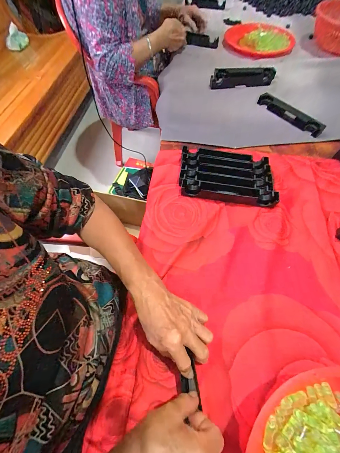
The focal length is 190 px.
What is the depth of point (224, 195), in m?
0.388
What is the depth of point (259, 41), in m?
0.713
